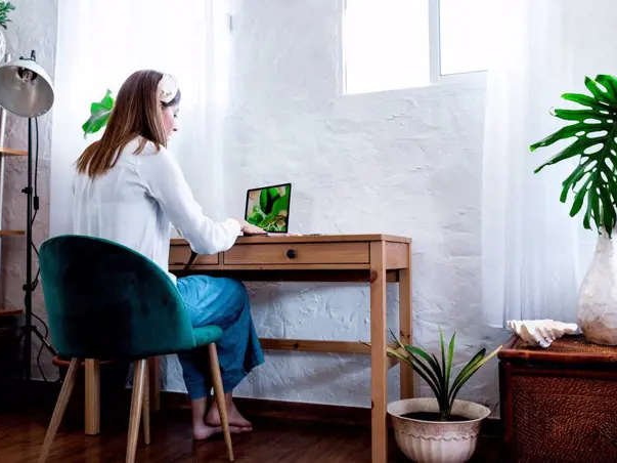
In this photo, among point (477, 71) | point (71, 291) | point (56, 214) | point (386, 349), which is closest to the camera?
point (71, 291)

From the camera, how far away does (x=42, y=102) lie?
289 centimetres

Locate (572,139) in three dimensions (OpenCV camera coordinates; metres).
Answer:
(0.91, -0.32, 2.16)

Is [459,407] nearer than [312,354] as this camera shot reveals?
Yes

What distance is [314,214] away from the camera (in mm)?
2637

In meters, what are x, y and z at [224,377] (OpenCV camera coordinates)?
(-0.30, 0.51, 2.21)

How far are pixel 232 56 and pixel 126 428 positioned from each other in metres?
1.65

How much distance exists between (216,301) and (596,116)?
1303mm

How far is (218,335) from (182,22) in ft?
4.97

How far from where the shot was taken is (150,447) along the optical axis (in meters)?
2.22

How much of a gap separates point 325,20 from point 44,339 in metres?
2.08

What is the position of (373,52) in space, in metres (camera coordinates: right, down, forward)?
(0.28, -0.76, 2.68)

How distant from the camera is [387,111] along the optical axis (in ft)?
8.34

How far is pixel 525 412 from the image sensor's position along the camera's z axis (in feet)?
5.64

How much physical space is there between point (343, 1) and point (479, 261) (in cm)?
124

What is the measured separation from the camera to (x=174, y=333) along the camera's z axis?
5.61 feet

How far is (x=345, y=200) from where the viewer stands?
259 centimetres

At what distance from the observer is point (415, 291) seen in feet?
8.04

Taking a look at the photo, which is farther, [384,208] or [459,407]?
[384,208]

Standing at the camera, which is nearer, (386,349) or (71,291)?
(71,291)

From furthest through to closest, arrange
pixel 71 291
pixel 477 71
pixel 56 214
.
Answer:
pixel 56 214 > pixel 477 71 > pixel 71 291

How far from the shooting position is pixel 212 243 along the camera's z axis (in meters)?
1.95

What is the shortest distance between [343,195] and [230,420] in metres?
1.00
